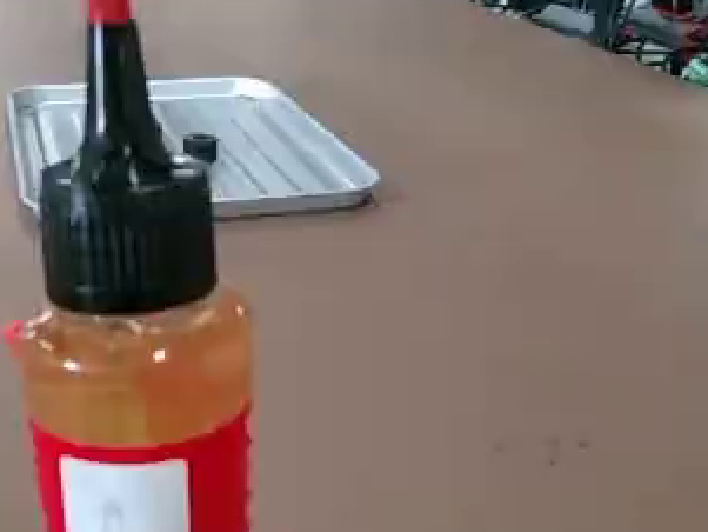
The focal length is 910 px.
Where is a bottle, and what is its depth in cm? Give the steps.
Location: (135, 358)
Opposite edges: (24, 384), (250, 383)
Apparent size = sqrt((250 - 24)^2 + (384 - 383)^2) = 226 px
Real size: about 2.8 cm
Distance = focal length * real size / apparent size = 910 * 2.8 / 226 = 11.3 cm
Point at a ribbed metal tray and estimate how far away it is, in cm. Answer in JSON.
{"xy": [281, 163], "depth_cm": 55.8}
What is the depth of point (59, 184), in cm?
10.9
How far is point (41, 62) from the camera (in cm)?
81.6
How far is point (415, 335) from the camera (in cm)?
37.7
